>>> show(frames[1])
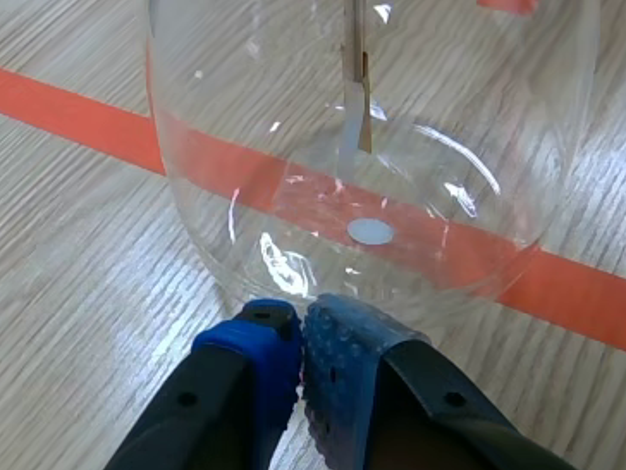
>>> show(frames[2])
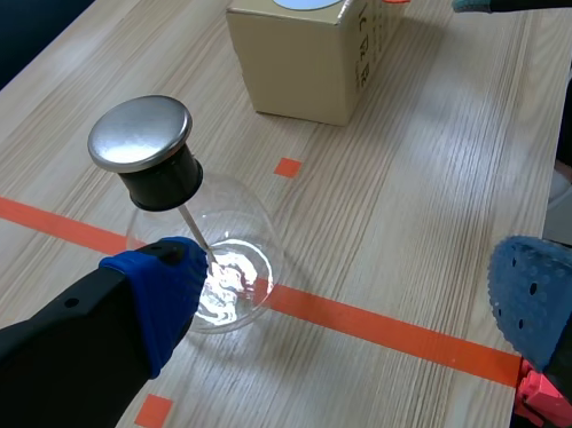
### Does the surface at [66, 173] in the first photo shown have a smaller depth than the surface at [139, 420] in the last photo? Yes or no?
yes

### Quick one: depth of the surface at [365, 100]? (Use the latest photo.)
approx. 426 millimetres

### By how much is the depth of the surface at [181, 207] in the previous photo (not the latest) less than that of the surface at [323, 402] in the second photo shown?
71 millimetres

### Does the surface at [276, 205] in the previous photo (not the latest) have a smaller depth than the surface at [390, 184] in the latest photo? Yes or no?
yes

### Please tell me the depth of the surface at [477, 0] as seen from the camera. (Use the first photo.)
approx. 254 millimetres

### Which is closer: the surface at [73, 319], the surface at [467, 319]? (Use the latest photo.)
the surface at [73, 319]

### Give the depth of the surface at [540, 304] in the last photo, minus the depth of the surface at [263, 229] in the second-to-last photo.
-98 millimetres

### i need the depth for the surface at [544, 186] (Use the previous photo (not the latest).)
approx. 193 millimetres

